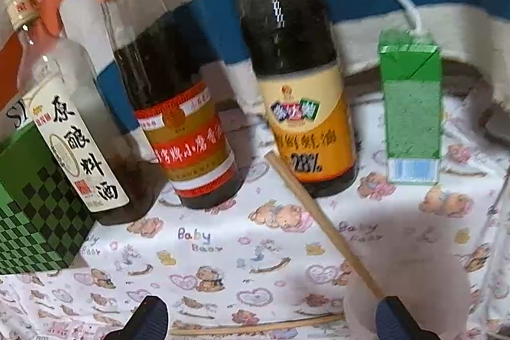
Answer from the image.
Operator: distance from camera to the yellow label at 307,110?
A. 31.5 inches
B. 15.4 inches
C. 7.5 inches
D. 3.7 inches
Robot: C
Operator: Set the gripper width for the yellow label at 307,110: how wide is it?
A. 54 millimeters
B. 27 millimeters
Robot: A
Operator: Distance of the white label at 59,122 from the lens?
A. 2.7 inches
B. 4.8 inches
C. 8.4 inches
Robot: C
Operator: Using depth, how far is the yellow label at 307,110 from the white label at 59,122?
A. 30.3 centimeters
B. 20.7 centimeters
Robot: B
